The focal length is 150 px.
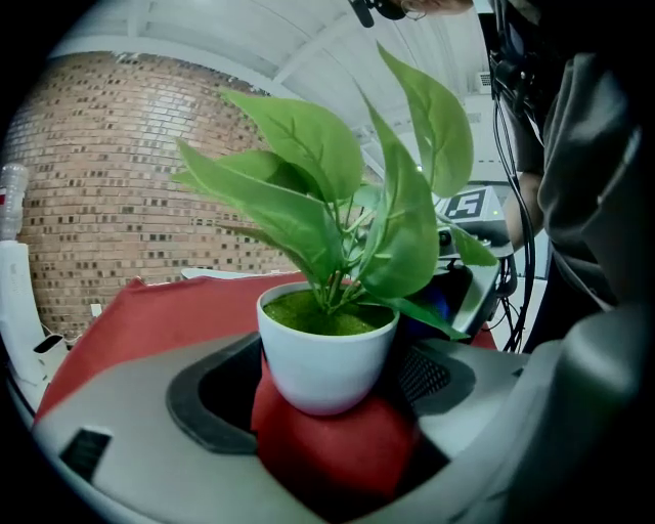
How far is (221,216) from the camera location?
4.096ft

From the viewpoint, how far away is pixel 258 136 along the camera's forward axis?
137.3cm

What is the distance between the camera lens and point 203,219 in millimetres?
1128

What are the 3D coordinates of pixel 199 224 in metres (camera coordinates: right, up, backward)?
(-1.135, 0.299, -1.108)

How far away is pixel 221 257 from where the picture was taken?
129.1cm

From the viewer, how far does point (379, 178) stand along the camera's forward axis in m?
3.679

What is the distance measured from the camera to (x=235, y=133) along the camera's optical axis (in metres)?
1.189

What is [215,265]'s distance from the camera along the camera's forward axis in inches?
49.43

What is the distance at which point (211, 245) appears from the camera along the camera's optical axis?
1210mm
